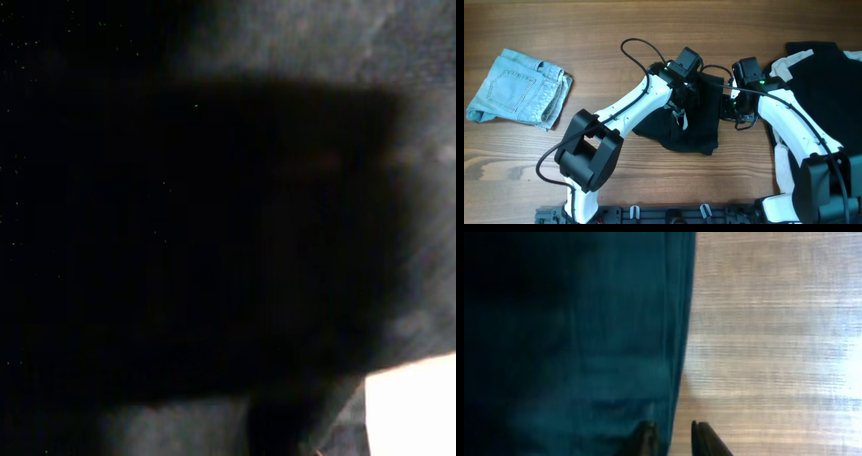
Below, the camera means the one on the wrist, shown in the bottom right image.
How far is the surface at [595, 400] to the dark fabric at [544, 329]? Use a full sentence.
The real-world distance between the surface at [595, 400] and the dark fabric at [544, 329] is approximately 51 millimetres.
From where this photo was taken, how far away is the dark fabric at [544, 329]? Use a full sentence.
Judging by eye, the dark fabric at [544, 329] is 164 millimetres from the camera.
Distance of the surface at [751, 263] from camera < 78 millimetres?
nope
Does the surface at [595, 400] lie farther from the camera than the surface at [799, 359]?
yep
Find the depth of the surface at [627, 259]. Use a full sentence.
In this image, the depth of the surface at [627, 259] is roughly 139 millimetres.
